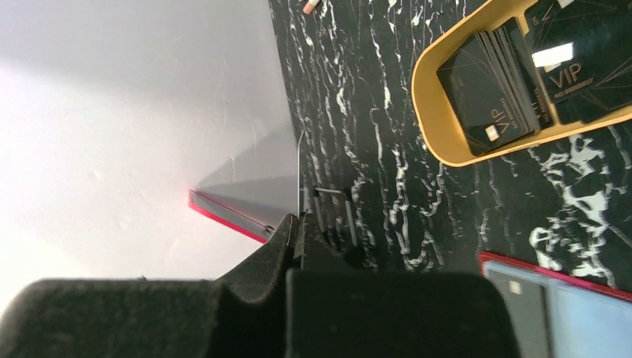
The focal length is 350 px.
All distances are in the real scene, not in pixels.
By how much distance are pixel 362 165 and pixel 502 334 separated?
0.505 m

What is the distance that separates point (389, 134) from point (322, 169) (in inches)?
10.00

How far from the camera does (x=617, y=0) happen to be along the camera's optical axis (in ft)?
0.637

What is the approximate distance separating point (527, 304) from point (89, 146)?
2.495ft

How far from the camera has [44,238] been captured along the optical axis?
0.676 metres

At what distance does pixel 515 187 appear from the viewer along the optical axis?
293 millimetres

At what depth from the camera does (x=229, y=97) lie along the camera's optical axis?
2.554 ft

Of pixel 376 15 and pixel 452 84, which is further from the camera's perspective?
pixel 376 15

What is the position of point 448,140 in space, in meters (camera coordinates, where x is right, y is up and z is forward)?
(0.118, 0.034, 0.313)

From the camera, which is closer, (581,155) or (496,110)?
(581,155)

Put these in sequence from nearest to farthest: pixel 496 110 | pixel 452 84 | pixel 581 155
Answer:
1. pixel 581 155
2. pixel 496 110
3. pixel 452 84

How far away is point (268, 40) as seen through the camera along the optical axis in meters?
0.796

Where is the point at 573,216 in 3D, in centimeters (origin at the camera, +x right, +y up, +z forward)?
(18.7, -2.7, 25.3)

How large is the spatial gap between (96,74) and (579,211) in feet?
2.587

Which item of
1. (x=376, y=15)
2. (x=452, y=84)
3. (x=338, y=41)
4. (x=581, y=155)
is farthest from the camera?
(x=338, y=41)

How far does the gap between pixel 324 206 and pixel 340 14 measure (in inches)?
14.60

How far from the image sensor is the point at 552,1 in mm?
224

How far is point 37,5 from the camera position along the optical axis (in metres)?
0.638

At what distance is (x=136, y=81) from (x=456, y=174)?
0.647 meters

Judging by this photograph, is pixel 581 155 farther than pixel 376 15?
No

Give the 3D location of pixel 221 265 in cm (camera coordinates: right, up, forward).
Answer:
(-21.8, -19.8, 80.8)

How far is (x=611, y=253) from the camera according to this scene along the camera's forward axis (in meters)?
0.235

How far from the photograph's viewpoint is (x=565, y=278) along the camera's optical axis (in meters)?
0.266
